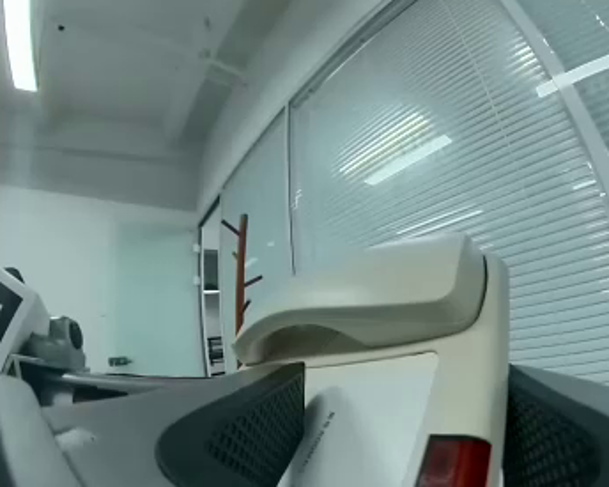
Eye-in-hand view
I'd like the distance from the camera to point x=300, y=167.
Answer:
around 122.5 centimeters
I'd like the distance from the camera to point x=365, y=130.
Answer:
around 86.7 centimeters
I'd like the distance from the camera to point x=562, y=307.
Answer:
around 33.3 centimeters
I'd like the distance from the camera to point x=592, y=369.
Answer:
around 26.7 centimeters
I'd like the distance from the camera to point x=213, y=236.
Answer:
around 310.2 centimeters
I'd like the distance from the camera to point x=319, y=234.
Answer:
around 103.1 centimeters
